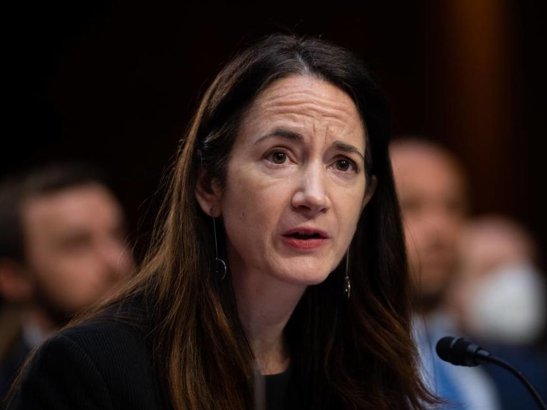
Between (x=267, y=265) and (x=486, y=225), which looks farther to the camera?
(x=486, y=225)

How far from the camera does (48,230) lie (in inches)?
319

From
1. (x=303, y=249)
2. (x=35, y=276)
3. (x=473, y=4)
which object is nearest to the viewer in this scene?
(x=303, y=249)

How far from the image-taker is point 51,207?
8.18 metres

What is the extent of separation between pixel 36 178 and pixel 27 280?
50cm

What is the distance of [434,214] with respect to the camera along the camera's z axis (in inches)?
336

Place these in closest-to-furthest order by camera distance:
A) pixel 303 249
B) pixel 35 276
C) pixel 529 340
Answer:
pixel 303 249 < pixel 35 276 < pixel 529 340

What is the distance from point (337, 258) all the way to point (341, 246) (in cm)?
4

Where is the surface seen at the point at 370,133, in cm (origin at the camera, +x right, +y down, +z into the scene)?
(26, -19, 529)

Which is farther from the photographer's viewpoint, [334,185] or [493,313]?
[493,313]

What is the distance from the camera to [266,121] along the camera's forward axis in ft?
16.0

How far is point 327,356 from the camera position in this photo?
5.38 m

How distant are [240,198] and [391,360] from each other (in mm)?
769

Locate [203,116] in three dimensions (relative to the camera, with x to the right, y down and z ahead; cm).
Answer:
(-18, -22, 506)

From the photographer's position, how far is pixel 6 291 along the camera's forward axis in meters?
8.20

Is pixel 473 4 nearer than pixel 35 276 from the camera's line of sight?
No

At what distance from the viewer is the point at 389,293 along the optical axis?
5515 millimetres

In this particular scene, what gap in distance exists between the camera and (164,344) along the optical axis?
472 cm

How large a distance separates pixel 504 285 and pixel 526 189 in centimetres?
321

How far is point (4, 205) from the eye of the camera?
8.25 meters

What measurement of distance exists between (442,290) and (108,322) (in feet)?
12.9

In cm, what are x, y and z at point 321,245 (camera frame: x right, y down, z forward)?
(12, 10, 486)

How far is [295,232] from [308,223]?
7 cm
